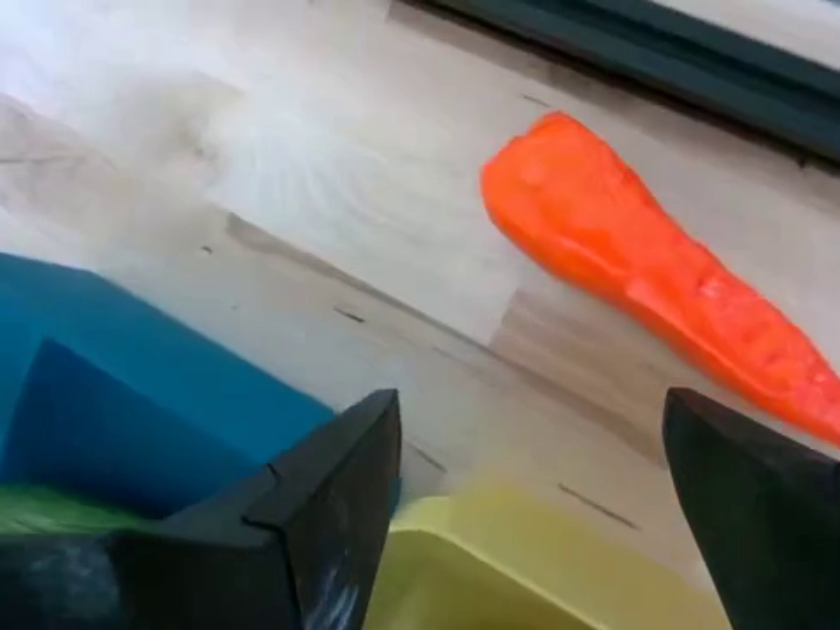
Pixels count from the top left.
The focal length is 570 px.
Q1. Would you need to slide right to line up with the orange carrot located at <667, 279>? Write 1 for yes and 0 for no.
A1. 1

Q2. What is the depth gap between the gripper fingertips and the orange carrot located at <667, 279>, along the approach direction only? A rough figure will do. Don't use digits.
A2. Six centimetres.

